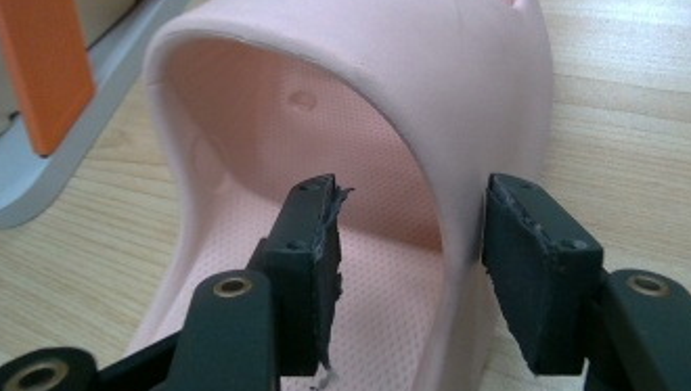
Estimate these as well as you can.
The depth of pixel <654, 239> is 13.1 cm.
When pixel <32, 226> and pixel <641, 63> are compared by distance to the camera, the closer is pixel <641, 63>.
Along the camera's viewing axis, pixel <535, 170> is 13.2 cm out.
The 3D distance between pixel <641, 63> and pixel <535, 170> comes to 7.4 cm.
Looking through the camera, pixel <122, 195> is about 19.6 cm away.
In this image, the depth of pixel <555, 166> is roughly 15.1 cm.
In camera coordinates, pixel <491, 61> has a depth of 9.7 cm.
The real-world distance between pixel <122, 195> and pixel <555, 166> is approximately 17.1 cm.
